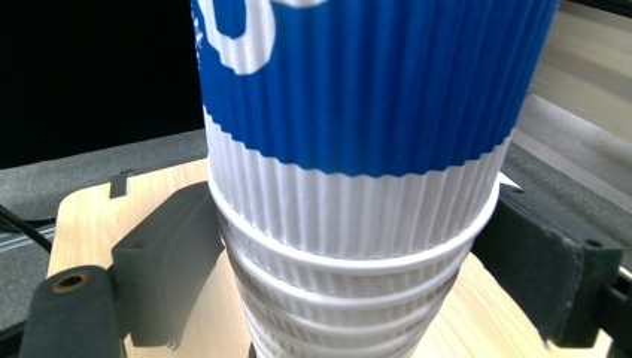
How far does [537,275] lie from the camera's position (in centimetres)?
7.2

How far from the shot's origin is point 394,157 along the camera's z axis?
0.047 metres

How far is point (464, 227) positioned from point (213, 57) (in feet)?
0.176

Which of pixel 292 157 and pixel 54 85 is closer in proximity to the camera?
pixel 292 157

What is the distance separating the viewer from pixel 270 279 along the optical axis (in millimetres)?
66

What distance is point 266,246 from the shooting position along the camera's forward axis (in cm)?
6.0

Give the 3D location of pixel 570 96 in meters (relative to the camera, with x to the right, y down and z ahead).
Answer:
(1.118, -0.362, 1.412)

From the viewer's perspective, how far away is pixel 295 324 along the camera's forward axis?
73 mm

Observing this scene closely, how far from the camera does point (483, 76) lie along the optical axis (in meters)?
0.043

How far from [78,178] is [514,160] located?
2.018 m

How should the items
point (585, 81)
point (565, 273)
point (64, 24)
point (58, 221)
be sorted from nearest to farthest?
point (565, 273) < point (58, 221) < point (64, 24) < point (585, 81)

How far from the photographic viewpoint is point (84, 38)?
1.073m

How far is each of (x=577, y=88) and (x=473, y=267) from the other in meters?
1.474

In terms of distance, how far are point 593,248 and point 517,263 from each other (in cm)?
1.7

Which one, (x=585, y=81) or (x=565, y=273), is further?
(x=585, y=81)

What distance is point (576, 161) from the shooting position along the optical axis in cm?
154.3

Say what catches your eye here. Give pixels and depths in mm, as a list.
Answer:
- blue cup (373, 73): 40 mm

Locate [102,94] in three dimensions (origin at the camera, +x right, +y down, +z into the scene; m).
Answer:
(-0.800, -0.314, 1.205)
